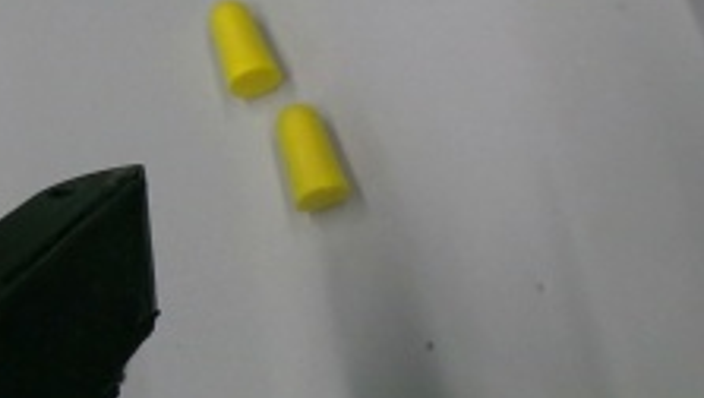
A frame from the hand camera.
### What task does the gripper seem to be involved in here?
It seems to be getting ready to pick up small yellow foam earplugs from a white surface.

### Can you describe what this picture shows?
Two yellow earplugs lie on a whitish surface, with a dark gripper finger visible at the left edge.

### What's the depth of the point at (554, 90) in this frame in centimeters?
Somewhere near 16 cm.

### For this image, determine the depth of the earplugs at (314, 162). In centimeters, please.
It's 15 cm away.

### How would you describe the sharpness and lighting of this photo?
Slightly blurry, with dull, soft lighting

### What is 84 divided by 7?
12

